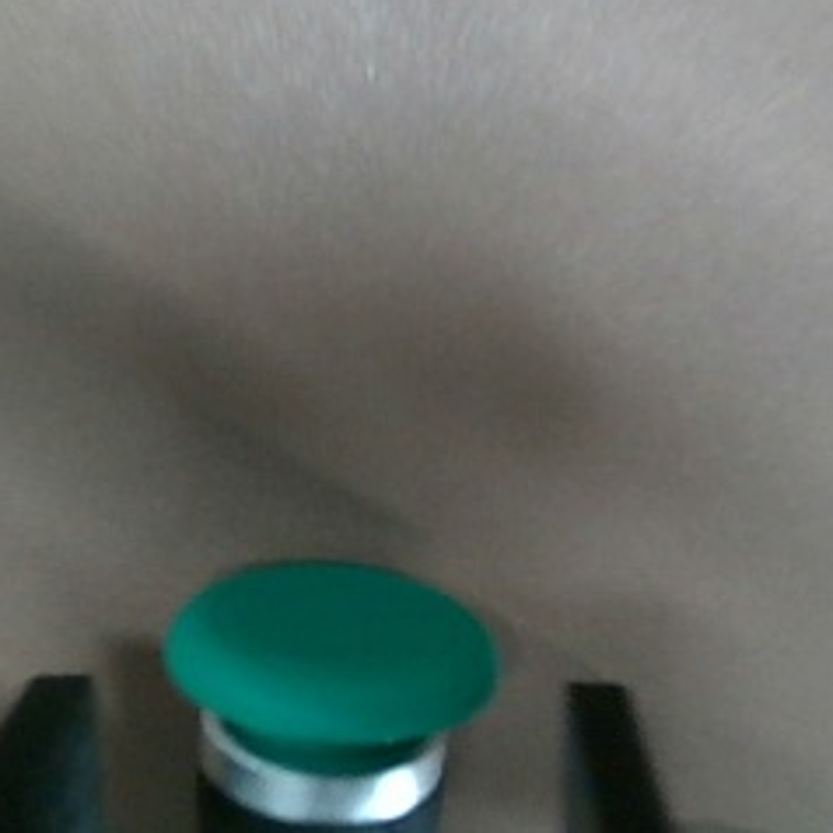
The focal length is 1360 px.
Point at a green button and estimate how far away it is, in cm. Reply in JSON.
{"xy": [334, 663], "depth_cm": 15.5}
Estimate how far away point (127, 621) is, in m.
0.178
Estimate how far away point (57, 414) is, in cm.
17.5
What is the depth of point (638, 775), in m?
0.133
